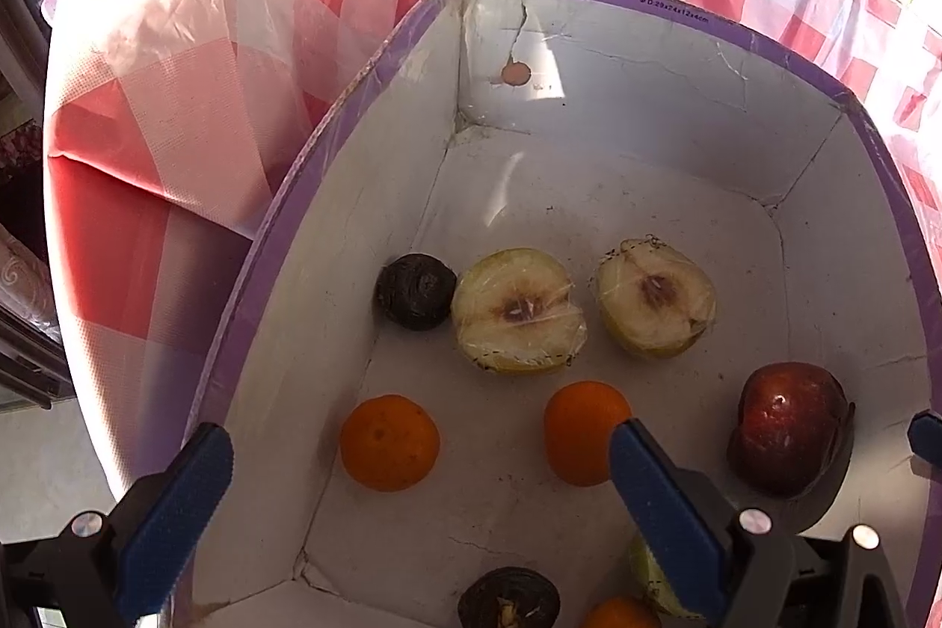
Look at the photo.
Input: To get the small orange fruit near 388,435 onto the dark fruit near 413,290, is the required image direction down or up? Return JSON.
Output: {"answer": "up"}
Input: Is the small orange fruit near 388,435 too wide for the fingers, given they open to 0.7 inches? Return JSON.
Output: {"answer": true}
